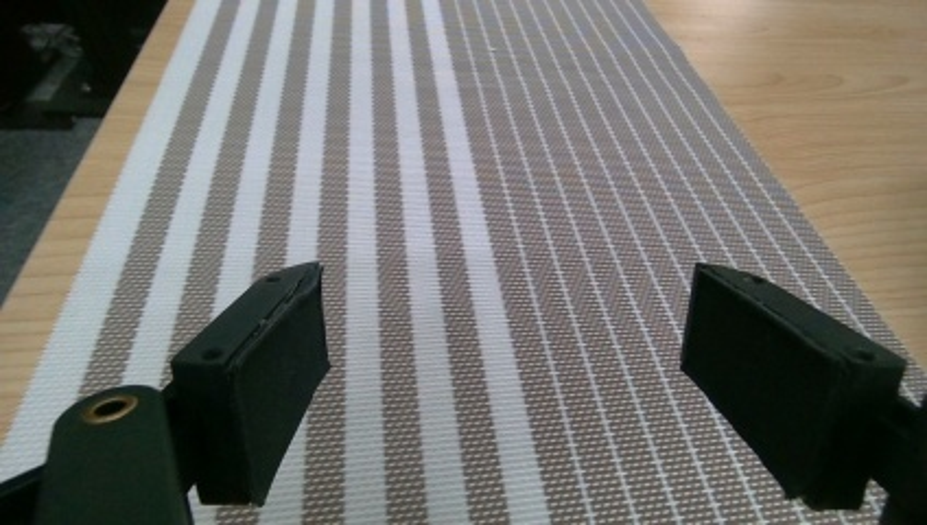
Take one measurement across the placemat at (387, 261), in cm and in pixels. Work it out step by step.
Physical size ≈ 30.0 cm
Endpoints: (86, 261), (836, 261)
Apparent size = 836 − 86 = 750 px
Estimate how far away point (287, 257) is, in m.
0.18
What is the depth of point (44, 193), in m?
1.01
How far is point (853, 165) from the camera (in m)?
0.25
